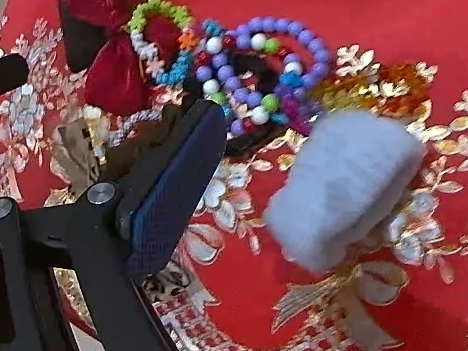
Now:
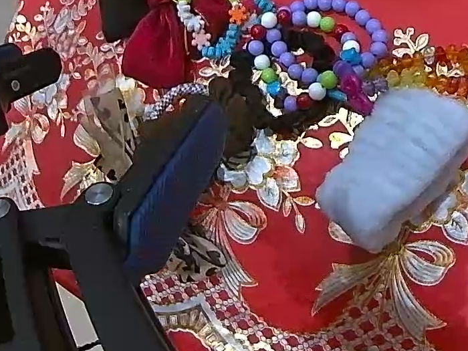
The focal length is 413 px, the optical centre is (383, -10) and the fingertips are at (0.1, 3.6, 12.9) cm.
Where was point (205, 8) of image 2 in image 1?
[157, 35]
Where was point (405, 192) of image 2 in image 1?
[347, 214]
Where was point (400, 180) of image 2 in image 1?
[342, 202]
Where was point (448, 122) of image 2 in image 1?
[384, 144]
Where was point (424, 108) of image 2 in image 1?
[359, 130]
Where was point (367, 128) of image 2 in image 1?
[305, 151]
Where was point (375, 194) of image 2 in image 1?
[318, 216]
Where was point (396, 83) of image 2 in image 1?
[332, 105]
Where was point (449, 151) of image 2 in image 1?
[385, 174]
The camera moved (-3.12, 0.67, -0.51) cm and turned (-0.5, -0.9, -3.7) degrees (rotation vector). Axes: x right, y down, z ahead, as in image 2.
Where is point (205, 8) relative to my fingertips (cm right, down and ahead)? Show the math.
Match in image 1: (157, 35)
Lens distortion: too large to triangulate
Depth by eye: about 24.6 cm
Right of the camera: about -11.4 cm
Down from the camera: about 1.2 cm
Offset = (right, down, depth) - fingertips = (-11.4, 1.2, 24.6) - (0.1, 3.6, 12.9) = (-11.5, -2.4, 11.7) cm
If I closed now, would that point be between the fingertips? no
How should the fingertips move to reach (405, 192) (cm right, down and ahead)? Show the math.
Match in image 1: (347, 214)
Lens distortion: too large to triangulate
Depth by eye: about 16.3 cm
Right of the camera: about 0.9 cm
Down from the camera: about 8.7 cm
Offset = (right, down, depth) - fingertips = (0.9, 8.7, 16.3) - (0.1, 3.6, 12.9) = (0.8, 5.1, 3.4) cm
If I closed now, would that point be between the fingertips? no
